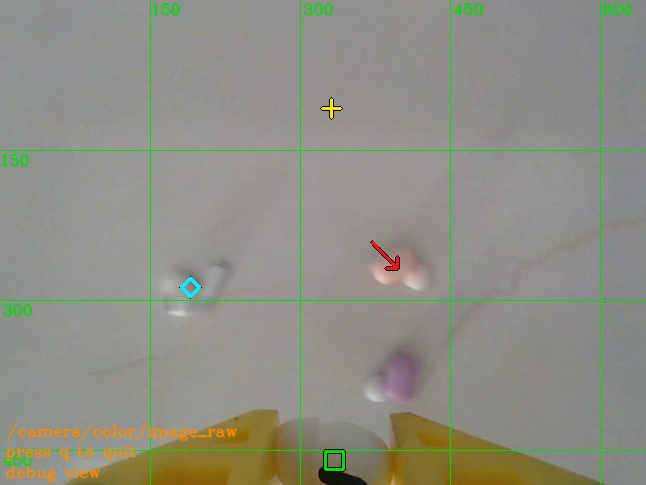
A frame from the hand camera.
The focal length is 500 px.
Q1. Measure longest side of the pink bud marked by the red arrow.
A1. Looks like 27 mm.

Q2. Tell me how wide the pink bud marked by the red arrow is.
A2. Best guess: 18 mm.

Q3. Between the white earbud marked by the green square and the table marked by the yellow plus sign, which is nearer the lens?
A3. the white earbud

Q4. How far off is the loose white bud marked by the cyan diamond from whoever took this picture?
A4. 249 mm or so.

